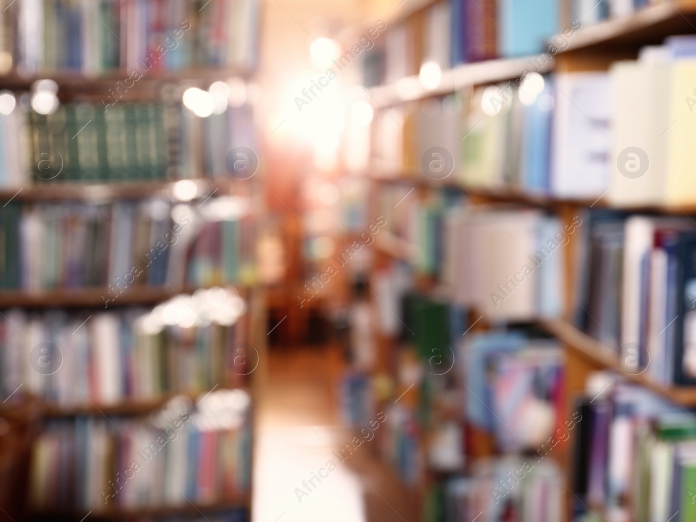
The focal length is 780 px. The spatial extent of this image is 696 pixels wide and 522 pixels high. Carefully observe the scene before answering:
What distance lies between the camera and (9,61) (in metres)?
2.79

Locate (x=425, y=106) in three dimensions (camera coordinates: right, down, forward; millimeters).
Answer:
(369, -735, 3709)

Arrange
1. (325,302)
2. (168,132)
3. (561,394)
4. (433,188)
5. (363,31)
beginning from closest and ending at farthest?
(561,394), (168,132), (433,188), (363,31), (325,302)

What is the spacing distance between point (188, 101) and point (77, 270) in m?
0.82

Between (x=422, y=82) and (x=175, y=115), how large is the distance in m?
1.27

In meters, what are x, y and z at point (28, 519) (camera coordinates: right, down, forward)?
(-1.14, 0.92, 2.76)

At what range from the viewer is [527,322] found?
109 inches

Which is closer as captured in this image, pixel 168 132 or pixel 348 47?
pixel 168 132

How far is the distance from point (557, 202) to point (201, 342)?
1445mm

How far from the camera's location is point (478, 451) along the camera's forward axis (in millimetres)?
3003

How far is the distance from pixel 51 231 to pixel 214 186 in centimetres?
62

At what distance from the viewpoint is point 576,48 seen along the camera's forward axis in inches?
80.8

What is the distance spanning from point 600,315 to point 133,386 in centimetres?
183

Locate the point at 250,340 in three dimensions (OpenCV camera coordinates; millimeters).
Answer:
(-383, 312, 3051)

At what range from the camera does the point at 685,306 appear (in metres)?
1.52

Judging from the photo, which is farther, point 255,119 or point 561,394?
point 255,119

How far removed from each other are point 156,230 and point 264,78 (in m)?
3.53

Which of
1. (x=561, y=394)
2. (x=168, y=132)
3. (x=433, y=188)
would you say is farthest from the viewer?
(x=433, y=188)

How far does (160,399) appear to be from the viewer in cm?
297

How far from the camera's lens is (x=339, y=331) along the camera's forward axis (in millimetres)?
5289

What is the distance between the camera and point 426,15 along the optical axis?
11.4 feet

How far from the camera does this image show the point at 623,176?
5.31 feet

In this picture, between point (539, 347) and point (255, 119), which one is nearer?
point (539, 347)
